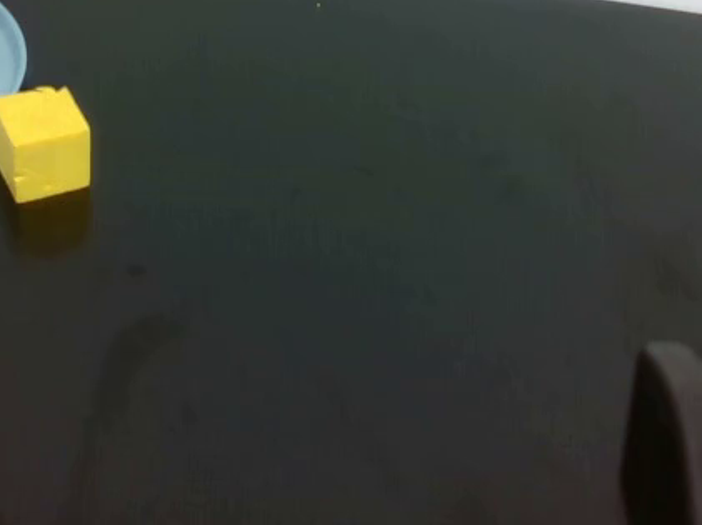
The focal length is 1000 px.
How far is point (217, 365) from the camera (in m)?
0.300
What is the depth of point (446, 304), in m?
0.332
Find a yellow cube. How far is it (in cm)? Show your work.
Position in the image: (42, 145)
Edge pixels: (29, 91), (54, 196)
Size in the image = √((54 - 29)² + (196 - 91)²) = 108 px
Actual size ≈ 3.8 cm
Distance = focal length × actual size / size in the image = 1000 × 3.8 / 108 = 35.2 cm
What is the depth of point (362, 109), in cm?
40.6
